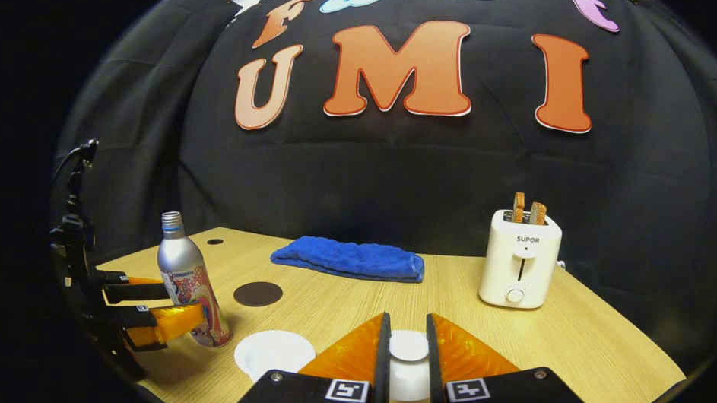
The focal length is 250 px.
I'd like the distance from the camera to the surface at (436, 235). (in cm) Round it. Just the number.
59
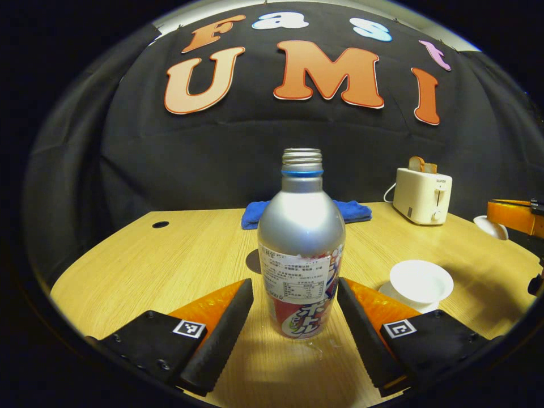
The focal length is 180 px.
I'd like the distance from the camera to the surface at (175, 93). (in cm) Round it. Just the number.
43
